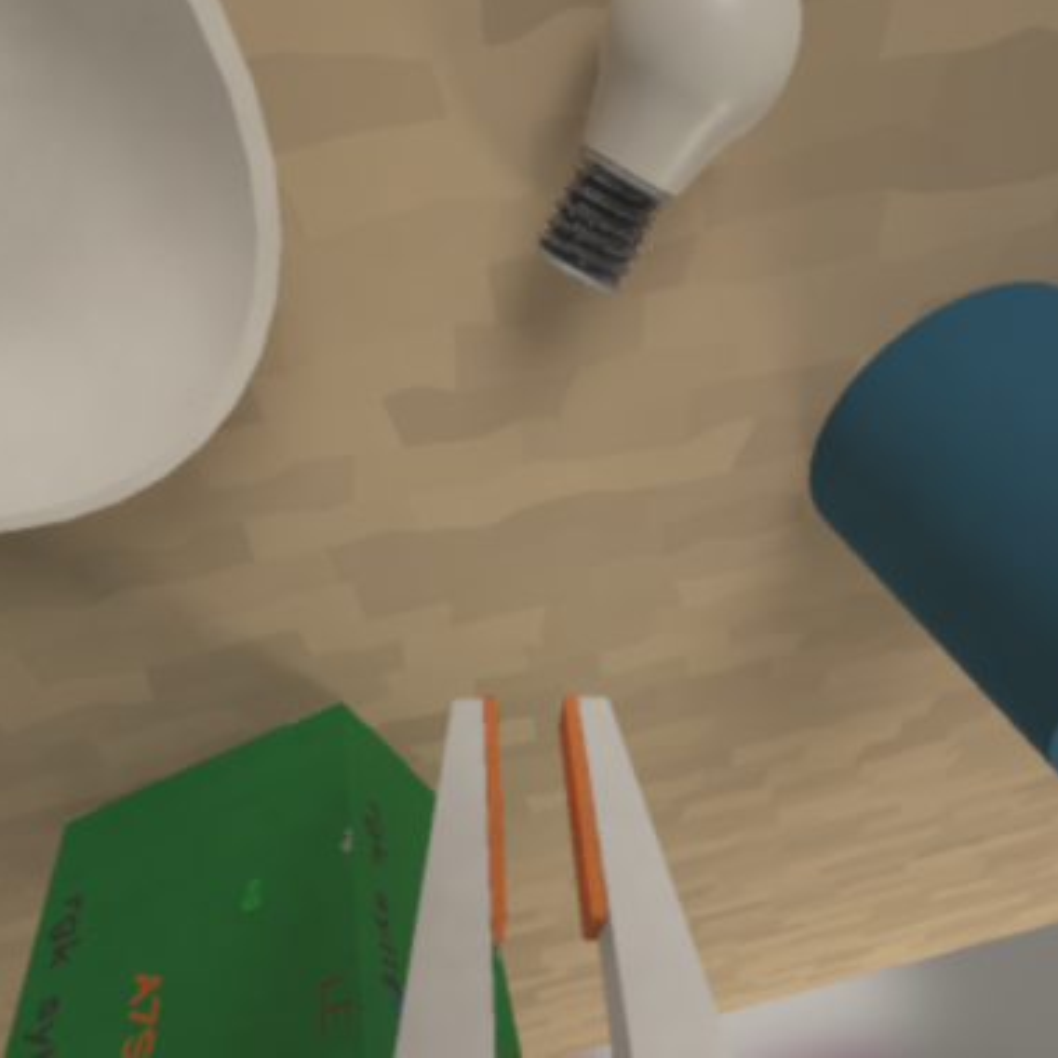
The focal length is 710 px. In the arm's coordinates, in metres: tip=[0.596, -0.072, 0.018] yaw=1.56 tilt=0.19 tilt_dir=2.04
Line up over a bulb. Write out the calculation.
Bulb: at (665, 110)
Going straight down, the gripper lands at: (458, 480)
Error right in the image ~ 0.026 m
Error up in the image ~ 0.075 m
Image right, in the arm's axes = (cos(yaw), sin(yaw)) = (cos(1.56), sin(1.56)) = (0.011, 1.000)
Image up, in the arm's axes = (-sin(yaw), cos(yaw)) = (-1.000, 0.011)
Move = error right * image right + error up * image up = 0.026 * (0.011, 1.000) + 0.075 * (-1.000, 0.011) = (-0.075, 0.027) m
New position = tip + move = (0.596, -0.072) + (-0.075, 0.027) = (0.521, -0.045) m
Length of the move = sqrt((-0.075)**2 + 0.027**2) = 0.080 m
Lined up before moving (within 0.02 m)? 0.080 >= 0.02, so no
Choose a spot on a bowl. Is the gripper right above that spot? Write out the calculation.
Bowl: at (4, 247)
Going straight down, the gripper lands at: (458, 480)
Error right in the image ~ -0.071 m
Error up in the image ~ 0.056 m
Image right, in the arm's axes = (cos(yaw), sin(yaw)) = (cos(1.56), sin(1.56)) = (0.011, 1.000)
Image up, in the arm's axes = (-sin(yaw), cos(yaw)) = (-1.000, 0.011)
Move = error right * image right + error up * image up = -0.071 * (0.011, 1.000) + 0.056 * (-1.000, 0.011) = (-0.057, -0.070) m
New position = tip + move = (0.596, -0.072) + (-0.057, -0.070) = (0.539, -0.142) m
Length of the move = sqrt((-0.057)**2 + (-0.070)**2) = 0.090 m
Lined up (within 0.02 m)? 0.090 >= 0.02, so no
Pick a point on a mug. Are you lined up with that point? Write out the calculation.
Mug: at (1037, 512)
Going straight down, the gripper lands at: (458, 480)
Error right in the image ~ 0.093 m
Error up in the image ~ 0.017 m (measured parallel to the ground, though from here the point appears below the landing spot)
Image right, in the arm's axes = (cos(yaw), sin(yaw)) = (cos(1.56), sin(1.56)) = (0.011, 1.000)
Image up, in the arm's axes = (-sin(yaw), cos(yaw)) = (-1.000, 0.011)
Move = error right * image right + error up * image up = 0.093 * (0.011, 1.000) + 0.017 * (-1.000, 0.011) = (-0.016, 0.093) m
New position = tip + move = (0.596, -0.072) + (-0.016, 0.093) = (0.580, 0.021) m
Length of the move = sqrt((-0.016)**2 + 0.093**2) = 0.094 m
Lined up (within 0.02 m)? 0.094 >= 0.02, so no
